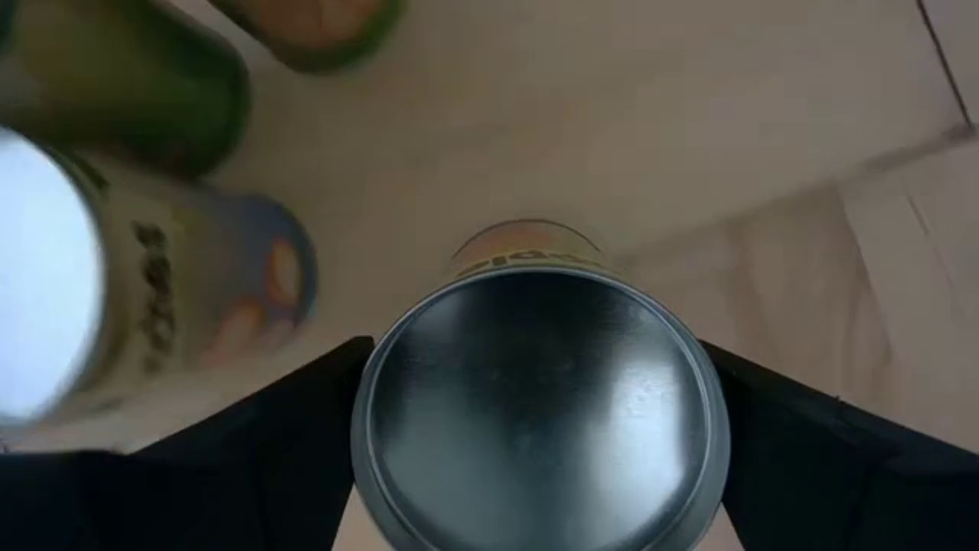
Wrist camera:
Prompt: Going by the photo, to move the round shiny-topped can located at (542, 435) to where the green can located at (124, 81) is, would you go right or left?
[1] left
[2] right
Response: [1]

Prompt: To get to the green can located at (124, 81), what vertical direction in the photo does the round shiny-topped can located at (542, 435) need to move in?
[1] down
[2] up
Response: [2]

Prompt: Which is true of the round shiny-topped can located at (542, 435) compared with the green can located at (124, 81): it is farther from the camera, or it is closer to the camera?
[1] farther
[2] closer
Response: [2]

